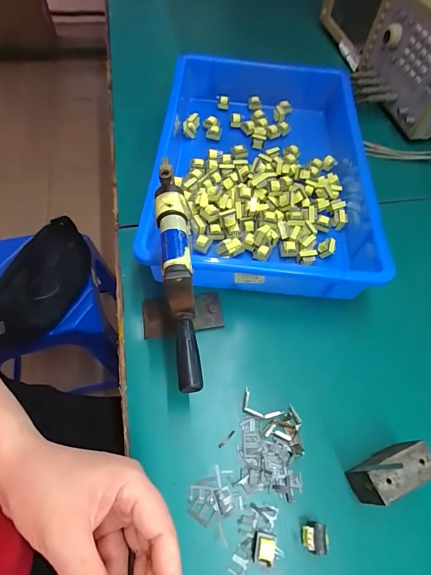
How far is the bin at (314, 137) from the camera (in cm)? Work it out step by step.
Edges: (133, 251), (390, 251)
True size: about 32.2 cm
Apparent size = 390 - 133 = 257 px
Focal length: about 340 px
Depth = focal length * true size / apparent size = 340 * 32.2 / 257 = 42.6 cm
